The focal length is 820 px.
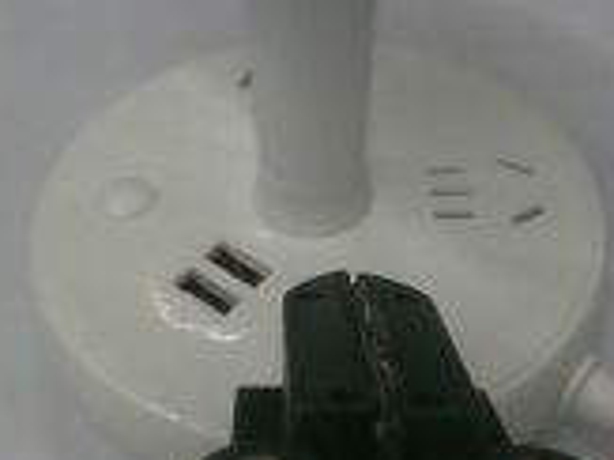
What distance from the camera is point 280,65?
13.9 centimetres

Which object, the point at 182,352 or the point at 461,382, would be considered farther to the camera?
the point at 182,352

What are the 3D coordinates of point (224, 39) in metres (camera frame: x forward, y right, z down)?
(0.260, -0.026, -0.059)

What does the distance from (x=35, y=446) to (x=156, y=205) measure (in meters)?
0.055

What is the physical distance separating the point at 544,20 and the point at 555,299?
0.461 ft

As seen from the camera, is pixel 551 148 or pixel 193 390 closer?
pixel 193 390

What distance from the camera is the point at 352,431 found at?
7.7 centimetres

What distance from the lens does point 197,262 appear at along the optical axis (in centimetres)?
15.7

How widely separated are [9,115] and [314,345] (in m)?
0.176

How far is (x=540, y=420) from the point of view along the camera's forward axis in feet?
0.475

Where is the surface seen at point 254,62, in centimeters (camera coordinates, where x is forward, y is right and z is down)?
(14.3, -0.9, -2.8)

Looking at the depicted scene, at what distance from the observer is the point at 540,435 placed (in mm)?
162

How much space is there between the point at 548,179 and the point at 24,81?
6.22 inches

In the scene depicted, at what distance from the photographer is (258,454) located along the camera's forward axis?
7.4cm

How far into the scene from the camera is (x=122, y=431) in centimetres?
14.2

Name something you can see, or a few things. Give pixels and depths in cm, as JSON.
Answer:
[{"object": "lamp", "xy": [227, 250], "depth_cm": 15.8}]

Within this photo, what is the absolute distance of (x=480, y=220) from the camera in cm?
16.2

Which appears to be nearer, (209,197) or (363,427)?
(363,427)
